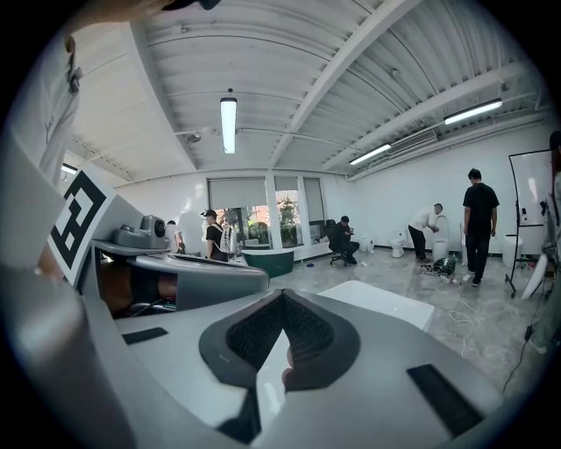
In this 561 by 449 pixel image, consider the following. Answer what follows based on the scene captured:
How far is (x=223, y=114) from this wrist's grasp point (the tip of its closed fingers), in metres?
1.884

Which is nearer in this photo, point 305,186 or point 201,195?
point 201,195

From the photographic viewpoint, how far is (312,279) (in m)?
2.591

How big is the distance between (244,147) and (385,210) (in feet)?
13.874

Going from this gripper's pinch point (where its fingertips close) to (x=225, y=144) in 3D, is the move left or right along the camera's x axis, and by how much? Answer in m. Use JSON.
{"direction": "left", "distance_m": 0.917}

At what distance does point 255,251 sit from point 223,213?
133.1cm

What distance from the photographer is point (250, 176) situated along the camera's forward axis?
11.288 ft

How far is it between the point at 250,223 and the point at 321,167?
2.728 m

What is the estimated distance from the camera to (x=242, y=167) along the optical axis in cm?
312.4

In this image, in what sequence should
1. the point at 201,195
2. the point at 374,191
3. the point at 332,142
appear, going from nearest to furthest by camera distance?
1. the point at 332,142
2. the point at 201,195
3. the point at 374,191

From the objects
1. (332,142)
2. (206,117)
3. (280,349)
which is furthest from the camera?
(332,142)

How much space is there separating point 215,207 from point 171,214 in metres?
1.138

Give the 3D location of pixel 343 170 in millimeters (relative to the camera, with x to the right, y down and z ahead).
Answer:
(2043, -1941, 4114)

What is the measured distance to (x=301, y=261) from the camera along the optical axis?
3805 mm

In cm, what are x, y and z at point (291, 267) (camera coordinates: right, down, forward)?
(19.3, 99.0, 313.1)

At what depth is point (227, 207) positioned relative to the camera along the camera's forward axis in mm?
3338

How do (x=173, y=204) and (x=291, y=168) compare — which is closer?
(x=173, y=204)

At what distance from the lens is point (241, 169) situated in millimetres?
3305

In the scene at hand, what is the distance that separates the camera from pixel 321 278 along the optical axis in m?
2.567

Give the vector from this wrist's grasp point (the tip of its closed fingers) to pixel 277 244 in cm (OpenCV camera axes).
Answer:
(-16.4, 43.1, 360.2)

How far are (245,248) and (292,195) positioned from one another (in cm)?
205.9

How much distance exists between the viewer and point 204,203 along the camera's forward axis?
3.021 metres

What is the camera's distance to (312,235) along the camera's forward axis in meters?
4.285

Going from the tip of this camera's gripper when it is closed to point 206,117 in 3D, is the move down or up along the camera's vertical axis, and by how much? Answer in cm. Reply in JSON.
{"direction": "up", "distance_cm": 170.4}

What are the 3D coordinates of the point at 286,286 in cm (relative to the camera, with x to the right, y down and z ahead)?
(5.2, 115.0, 244.6)

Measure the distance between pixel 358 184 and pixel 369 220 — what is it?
1.323 m

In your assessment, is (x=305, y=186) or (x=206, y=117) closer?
(x=206, y=117)
